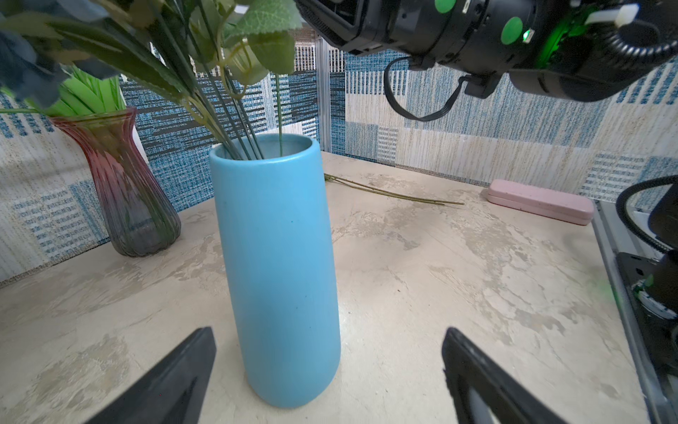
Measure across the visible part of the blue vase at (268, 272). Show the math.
Physical size ≈ 7.7 cm
Edge pixels: (227, 278), (334, 263)
Size in pixels = √((334 - 227)² + (278 - 263)²) = 108 px
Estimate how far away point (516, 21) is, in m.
0.171
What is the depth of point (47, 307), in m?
0.328
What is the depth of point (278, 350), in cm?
18.4
